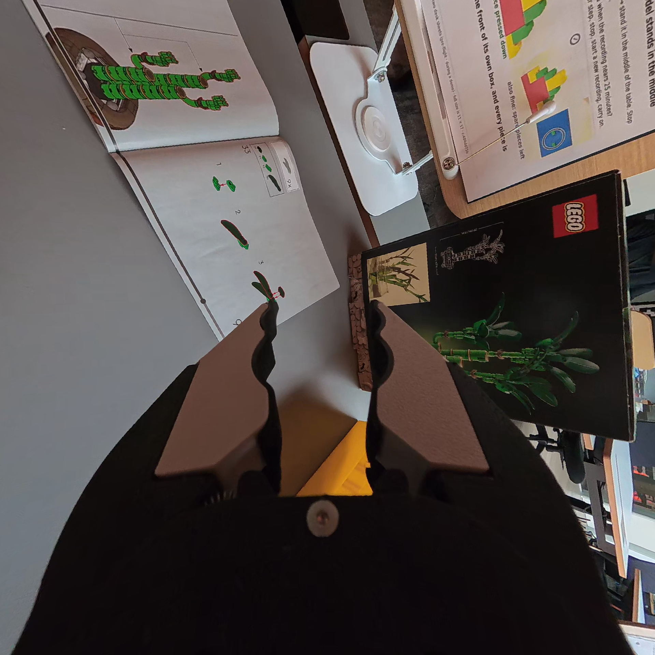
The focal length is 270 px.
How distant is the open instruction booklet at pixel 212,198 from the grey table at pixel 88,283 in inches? 5.1 inches
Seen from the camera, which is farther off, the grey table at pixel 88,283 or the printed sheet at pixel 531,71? the printed sheet
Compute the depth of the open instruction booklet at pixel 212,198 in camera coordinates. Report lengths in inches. 10.6 inches
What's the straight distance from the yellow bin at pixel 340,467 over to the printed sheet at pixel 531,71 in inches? 17.2 inches
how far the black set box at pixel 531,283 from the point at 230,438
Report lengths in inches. 10.2 inches
